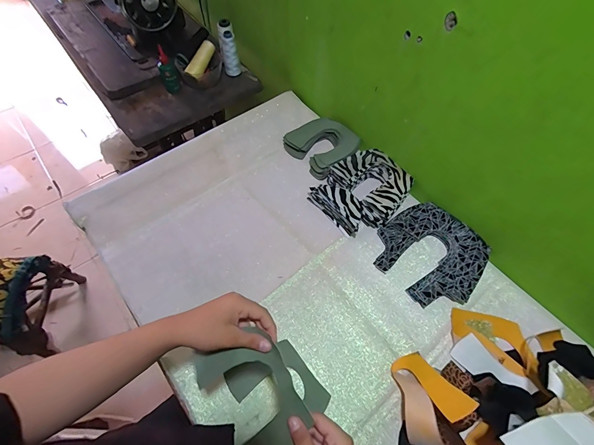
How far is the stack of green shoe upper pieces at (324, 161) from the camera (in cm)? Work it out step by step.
Opposite edges: (284, 135), (326, 176)
Real size ≈ 14.2 cm
Apparent size = √((326 - 284)² + (176 - 135)²) = 59 px
Focal length ≈ 310 px
Depth = focal length · real size / apparent size = 310 · 14.2 / 59 = 74.6 cm
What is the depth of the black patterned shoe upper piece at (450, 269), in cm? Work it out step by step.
Opposite edges: (383, 224), (468, 299)
Real size ≈ 22.4 cm
Apparent size = √((468 - 383)² + (299 - 224)²) = 113 px
Depth = focal length · real size / apparent size = 310 · 22.4 / 113 = 61.5 cm
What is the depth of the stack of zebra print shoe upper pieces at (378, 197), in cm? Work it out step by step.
Opposite edges: (336, 162), (391, 217)
Real size ≈ 17.0 cm
Apparent size = √((391 - 336)² + (217 - 162)²) = 78 px
Depth = focal length · real size / apparent size = 310 · 17.0 / 78 = 67.6 cm
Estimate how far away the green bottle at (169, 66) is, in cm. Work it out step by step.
Opposite edges: (158, 44), (176, 93)
Real size ≈ 13.7 cm
Apparent size = √((176 - 158)² + (93 - 44)²) = 52 px
Depth = focal length · real size / apparent size = 310 · 13.7 / 52 = 81.7 cm
